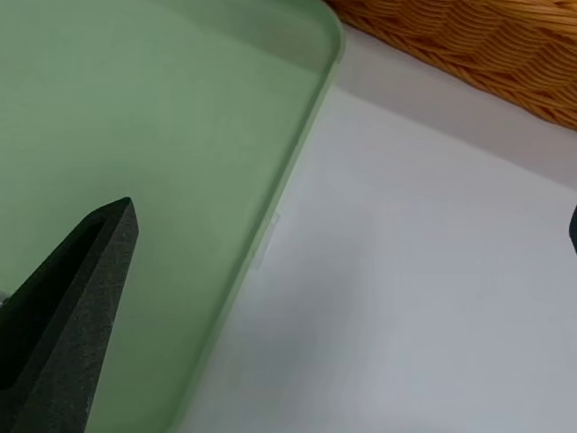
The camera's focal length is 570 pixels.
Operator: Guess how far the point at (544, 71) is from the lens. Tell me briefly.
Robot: 0.289 metres or so.
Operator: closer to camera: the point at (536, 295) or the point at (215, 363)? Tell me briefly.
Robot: The point at (215, 363), it seems.
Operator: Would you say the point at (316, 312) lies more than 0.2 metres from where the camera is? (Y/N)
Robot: Y
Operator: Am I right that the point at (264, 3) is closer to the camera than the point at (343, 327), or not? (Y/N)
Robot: N
